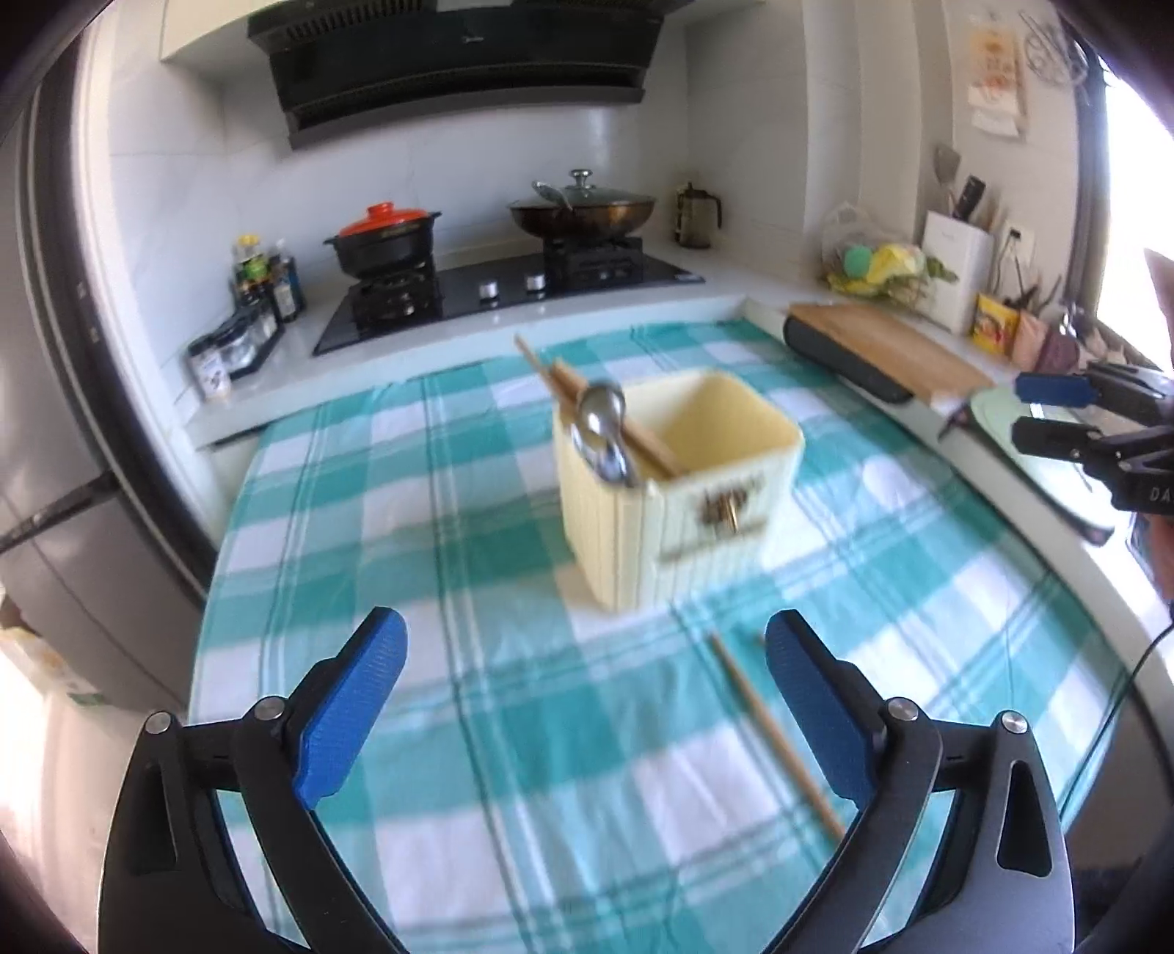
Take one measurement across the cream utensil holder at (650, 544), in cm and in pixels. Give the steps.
Physical span ≈ 17.6 cm
Edges: (653, 379), (714, 586)
Span in the image = √((714 − 653)² + (586 − 379)²) = 216 px
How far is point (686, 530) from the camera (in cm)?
29.2
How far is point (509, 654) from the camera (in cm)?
31.6
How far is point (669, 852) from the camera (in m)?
0.201
